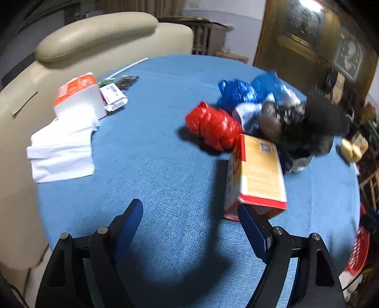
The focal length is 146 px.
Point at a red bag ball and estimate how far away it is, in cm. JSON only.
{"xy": [213, 128], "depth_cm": 16.9}
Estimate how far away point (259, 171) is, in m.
0.122
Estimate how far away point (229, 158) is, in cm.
18.8
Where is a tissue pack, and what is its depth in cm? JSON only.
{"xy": [78, 95], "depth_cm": 16.4}
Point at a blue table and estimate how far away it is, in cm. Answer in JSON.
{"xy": [154, 185], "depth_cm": 15.9}
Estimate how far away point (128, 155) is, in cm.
18.2
